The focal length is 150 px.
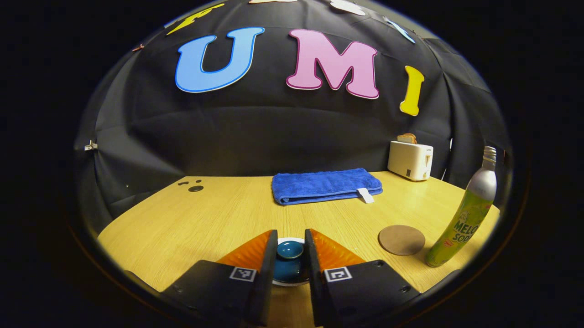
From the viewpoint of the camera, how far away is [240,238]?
20.3 cm

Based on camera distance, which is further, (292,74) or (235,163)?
(235,163)

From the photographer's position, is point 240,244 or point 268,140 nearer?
point 240,244

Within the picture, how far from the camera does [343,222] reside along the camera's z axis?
9.79 inches

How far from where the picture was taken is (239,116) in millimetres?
441

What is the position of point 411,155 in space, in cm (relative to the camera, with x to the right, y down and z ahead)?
(45.7, -5.6, 44.0)

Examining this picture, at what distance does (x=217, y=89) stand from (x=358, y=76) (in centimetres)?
49.8

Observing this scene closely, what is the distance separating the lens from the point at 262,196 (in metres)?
0.38

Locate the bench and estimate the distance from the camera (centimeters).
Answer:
(219, 214), 27.5 centimeters

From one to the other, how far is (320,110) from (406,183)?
1.444ft

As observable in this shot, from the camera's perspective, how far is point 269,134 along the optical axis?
1.576 feet

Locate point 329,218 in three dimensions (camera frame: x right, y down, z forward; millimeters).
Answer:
(67, 114, 268)

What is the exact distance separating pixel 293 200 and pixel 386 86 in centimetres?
59.9

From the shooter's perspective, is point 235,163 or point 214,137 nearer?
point 214,137

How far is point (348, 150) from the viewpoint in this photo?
0.54 metres

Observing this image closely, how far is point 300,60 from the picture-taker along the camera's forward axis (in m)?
0.37

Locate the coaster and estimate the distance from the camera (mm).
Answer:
(401, 239), 164 mm

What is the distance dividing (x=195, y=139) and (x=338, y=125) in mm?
529

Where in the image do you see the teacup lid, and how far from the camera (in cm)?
(289, 249), 11.5 cm

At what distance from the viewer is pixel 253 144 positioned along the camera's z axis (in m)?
0.49
